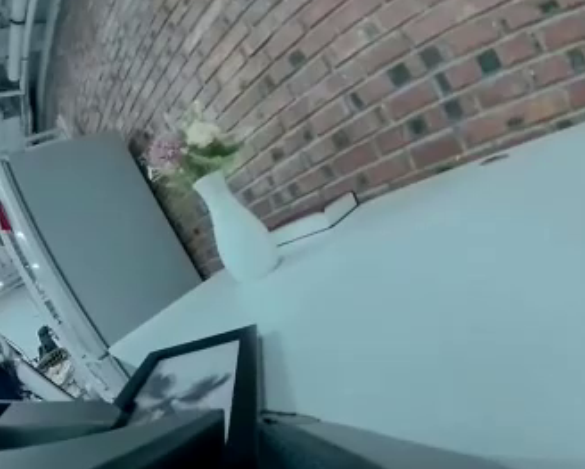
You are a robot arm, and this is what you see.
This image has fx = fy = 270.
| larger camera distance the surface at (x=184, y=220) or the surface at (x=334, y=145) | the surface at (x=184, y=220) |
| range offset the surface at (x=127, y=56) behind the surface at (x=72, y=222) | 0.135 m |
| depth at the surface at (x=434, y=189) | 0.482 m |
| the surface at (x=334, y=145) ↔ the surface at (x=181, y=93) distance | 0.586 m |
